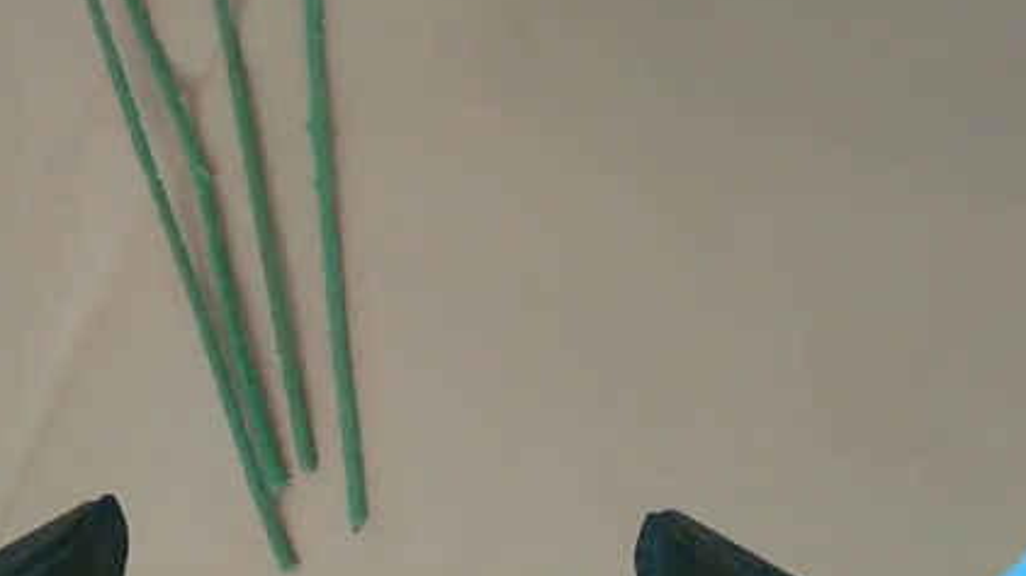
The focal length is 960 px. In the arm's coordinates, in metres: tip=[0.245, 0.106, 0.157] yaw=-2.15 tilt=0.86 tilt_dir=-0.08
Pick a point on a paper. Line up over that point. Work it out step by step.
Paper: at (750, 154)
Going straight down, the gripper lands at: (628, 410)
Offset right in the picture ≈ 0.029 m
Offset up in the picture ≈ 0.070 m
Picture right, in the arm's axes = (cos(yaw), sin(yaw)) = (cos(-2.15), sin(-2.15)) = (-0.547, -0.837)
Picture up, in the arm's axes = (-sin(yaw), cos(yaw)) = (0.837, -0.547)
Move = offset right × picture right + offset up × picture up = 0.029 × (-0.547, -0.837) + 0.070 × (0.837, -0.547) = (0.043, -0.063) m
Target = tip + move = (0.245, 0.106) + (0.043, -0.063) = (0.288, 0.043) m
Length of the move = √(0.043² + (-0.063)²) = 0.076 m
Lined up already (within 0.02 m)? 0.076 ≥ 0.02, so no
